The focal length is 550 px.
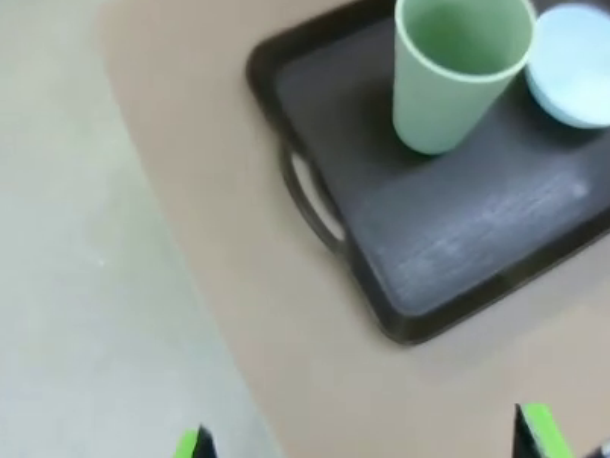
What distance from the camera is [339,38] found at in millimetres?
476

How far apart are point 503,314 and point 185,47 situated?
1.210 feet

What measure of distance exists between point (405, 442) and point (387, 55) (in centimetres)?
33.1

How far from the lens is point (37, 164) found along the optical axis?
1434 millimetres

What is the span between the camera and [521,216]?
436 millimetres

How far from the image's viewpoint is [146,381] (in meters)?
1.313

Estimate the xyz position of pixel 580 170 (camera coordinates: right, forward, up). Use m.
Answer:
(0.240, 0.438, 0.051)

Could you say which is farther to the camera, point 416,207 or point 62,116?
point 62,116

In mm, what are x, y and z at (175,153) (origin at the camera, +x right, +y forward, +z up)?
(-114, 471, 65)

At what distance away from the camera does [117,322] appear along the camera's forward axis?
134.4cm

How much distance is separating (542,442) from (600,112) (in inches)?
14.42

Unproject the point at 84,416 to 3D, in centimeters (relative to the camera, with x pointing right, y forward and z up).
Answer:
(-57.8, 130.4, -48.5)

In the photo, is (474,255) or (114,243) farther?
(114,243)

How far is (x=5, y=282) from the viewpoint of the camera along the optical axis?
1.379 m

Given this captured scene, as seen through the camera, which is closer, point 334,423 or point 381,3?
point 334,423

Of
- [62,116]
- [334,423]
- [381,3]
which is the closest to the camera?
[334,423]

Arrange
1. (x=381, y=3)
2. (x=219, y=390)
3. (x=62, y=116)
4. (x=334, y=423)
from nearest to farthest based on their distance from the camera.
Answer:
(x=334, y=423), (x=381, y=3), (x=219, y=390), (x=62, y=116)

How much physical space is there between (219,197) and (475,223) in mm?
215

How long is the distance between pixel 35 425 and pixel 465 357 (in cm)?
130.0

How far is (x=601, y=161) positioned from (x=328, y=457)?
1.138ft

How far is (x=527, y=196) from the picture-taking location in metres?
0.438

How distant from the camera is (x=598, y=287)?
426 mm

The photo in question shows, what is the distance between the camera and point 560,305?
426 mm
